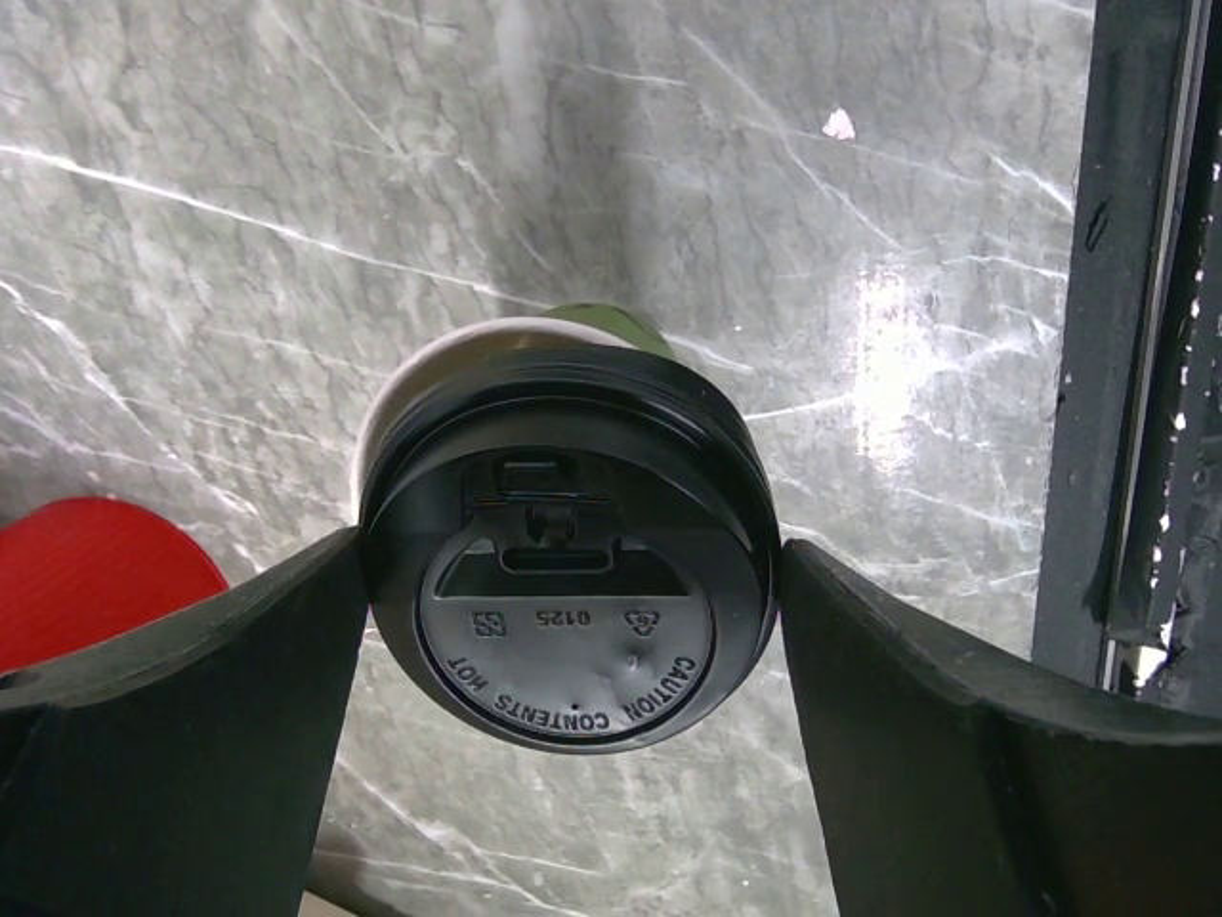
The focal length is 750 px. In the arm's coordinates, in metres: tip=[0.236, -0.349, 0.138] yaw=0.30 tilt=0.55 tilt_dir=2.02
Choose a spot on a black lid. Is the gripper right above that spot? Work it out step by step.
Black lid: at (569, 549)
Where the gripper would land: (578, 552)
Error right in the image ≈ 0.000 m
Error up in the image ≈ 0.005 m
Image right, in the arm's axes = (cos(yaw), sin(yaw)) = (cos(0.30), sin(0.30)) = (0.955, 0.296)
Image up, in the arm's axes = (-sin(yaw), cos(yaw)) = (-0.296, 0.955)
Move = error right × image right + error up × image up = 0.000 × (0.955, 0.296) + 0.005 × (-0.296, 0.955) = (-0.001, 0.005) m
Goal = tip + move = (0.236, -0.349) + (-0.001, 0.005) = (0.235, -0.344) m
Length of the move = √((-0.001)² + 0.005²) = 0.005 m
Lined up (within 0.02 m)? 0.005 < 0.02, so yes
